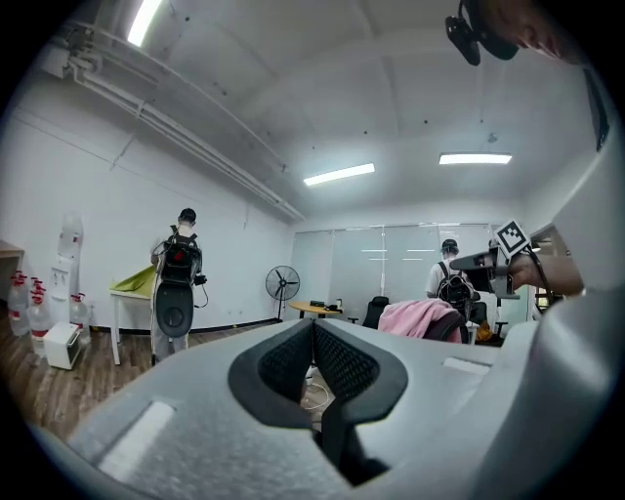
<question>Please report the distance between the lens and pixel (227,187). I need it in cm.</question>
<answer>Somewhere near 259.7 cm.</answer>
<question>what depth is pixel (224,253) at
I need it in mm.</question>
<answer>It's roughly 2564 mm from the lens.</answer>
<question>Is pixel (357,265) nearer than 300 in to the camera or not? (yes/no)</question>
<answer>Yes</answer>
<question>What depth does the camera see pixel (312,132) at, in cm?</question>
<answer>Its depth is about 243.0 cm.</answer>
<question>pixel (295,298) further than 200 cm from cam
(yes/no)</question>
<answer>Yes</answer>
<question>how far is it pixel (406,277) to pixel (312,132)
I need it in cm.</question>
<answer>Looks like 333.6 cm.</answer>
